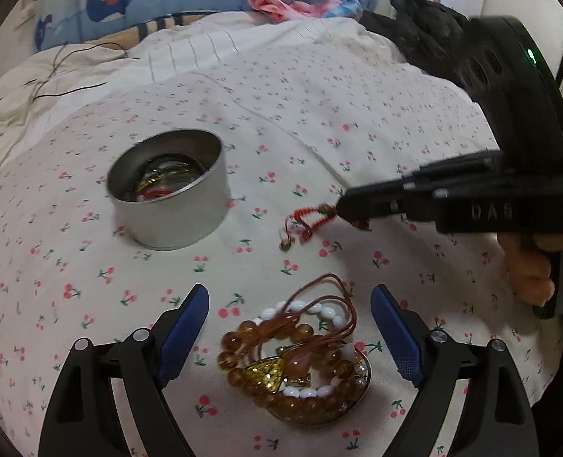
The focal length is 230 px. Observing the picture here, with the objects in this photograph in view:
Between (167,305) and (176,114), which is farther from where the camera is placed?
(176,114)

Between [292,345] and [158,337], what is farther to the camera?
[292,345]

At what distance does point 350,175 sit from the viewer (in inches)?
7.95

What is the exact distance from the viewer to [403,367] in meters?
0.069

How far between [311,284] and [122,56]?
877mm

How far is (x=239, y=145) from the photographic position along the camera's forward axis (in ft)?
0.770

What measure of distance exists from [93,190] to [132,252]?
105mm

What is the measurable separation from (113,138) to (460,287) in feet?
1.366

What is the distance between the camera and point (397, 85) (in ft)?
1.287

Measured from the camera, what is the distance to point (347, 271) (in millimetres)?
159

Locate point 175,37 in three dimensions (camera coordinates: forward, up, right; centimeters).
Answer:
(50.1, 60.1, -34.3)

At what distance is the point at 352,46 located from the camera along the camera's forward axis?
20.82 inches

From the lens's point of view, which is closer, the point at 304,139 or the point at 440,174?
the point at 440,174

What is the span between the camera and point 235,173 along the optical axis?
211 millimetres

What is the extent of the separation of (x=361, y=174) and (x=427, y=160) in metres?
0.123

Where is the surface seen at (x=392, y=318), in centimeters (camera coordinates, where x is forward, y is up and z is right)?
(8.5, -3.8, 4.6)

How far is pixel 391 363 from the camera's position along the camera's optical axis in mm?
120

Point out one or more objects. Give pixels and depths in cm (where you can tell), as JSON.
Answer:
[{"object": "cherry-print bedspread", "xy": [328, 103], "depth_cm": 27.8}, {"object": "red cord bracelet", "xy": [309, 221]}]
